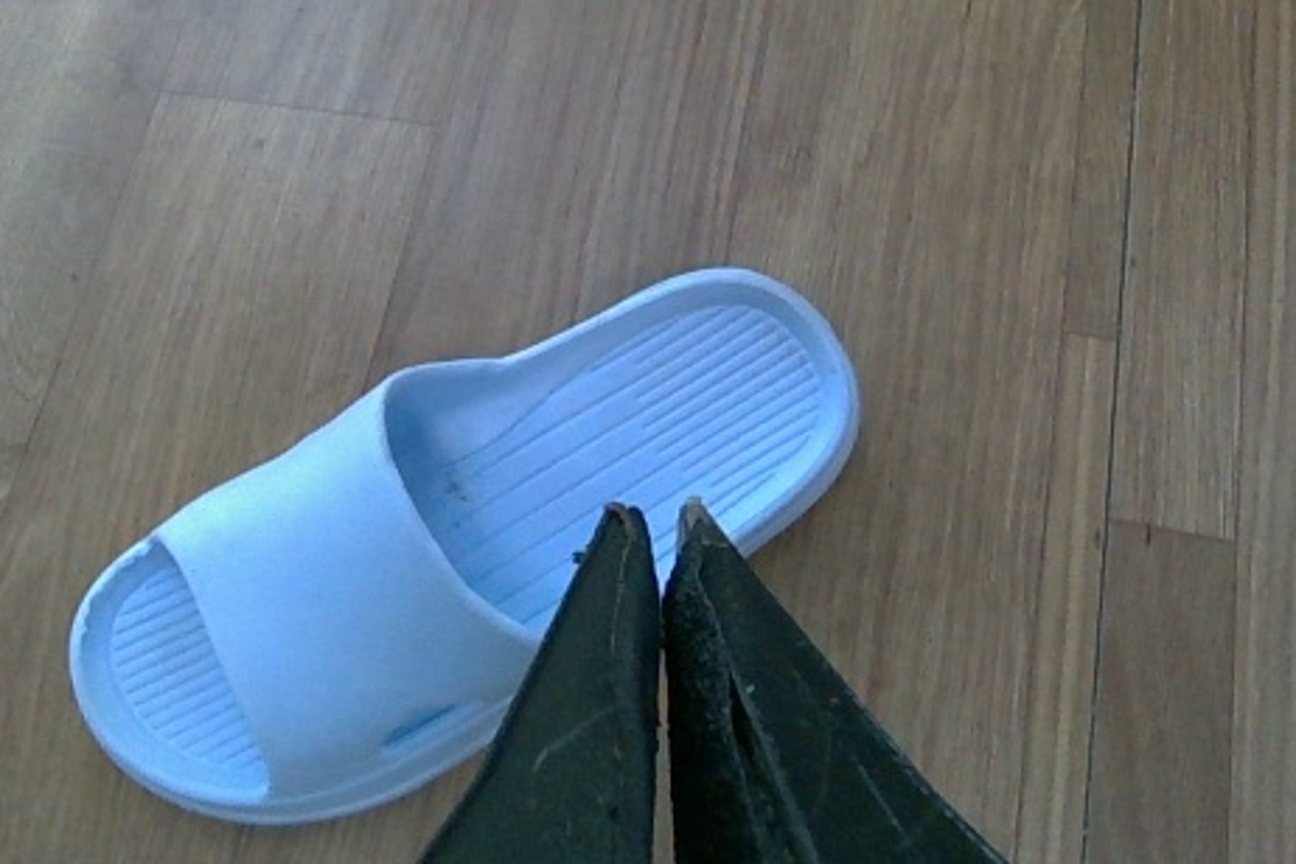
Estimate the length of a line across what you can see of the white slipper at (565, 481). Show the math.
Real span ≈ 23.9 cm
Endpoints: (119, 762), (822, 320)
Apparent span = √((822 − 119)² + (762 − 320)²) = 830 px
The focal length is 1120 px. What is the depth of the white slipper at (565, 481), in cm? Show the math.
Distance from the camera = focal length × real span / apparent span = 1120 × 23.9 / 830 = 32.3 cm
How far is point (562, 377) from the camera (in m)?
0.35
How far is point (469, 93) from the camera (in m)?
0.41
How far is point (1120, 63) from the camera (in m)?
0.38
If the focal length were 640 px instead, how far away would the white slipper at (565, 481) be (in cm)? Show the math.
Distance from the camera = focal length × real span / apparent span = 640 × 23.9 / 830 = 18.4 cm
